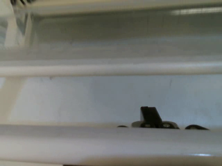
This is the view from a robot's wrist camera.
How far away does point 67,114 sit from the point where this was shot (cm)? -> 30.0 centimetres.
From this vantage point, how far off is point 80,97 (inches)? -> 12.0 inches.
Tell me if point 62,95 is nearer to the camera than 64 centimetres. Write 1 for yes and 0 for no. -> 1
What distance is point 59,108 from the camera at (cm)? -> 30.3 centimetres.
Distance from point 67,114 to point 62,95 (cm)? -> 2.9 centimetres.
